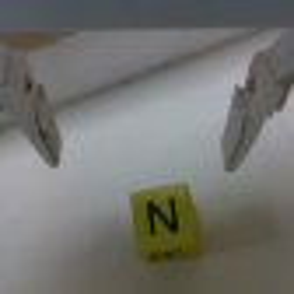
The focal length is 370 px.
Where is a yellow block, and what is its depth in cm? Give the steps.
Position in the image: (162, 218)
Edges: (158, 191), (170, 256)
Apparent size = √((170 - 158)² + (256 - 191)²) = 66 px
Actual size ≈ 3.5 cm
Depth = focal length · actual size / apparent size = 370 · 3.5 / 66 = 19.6 cm
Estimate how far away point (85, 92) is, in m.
0.292
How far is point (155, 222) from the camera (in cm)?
20.0
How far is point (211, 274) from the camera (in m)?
0.213
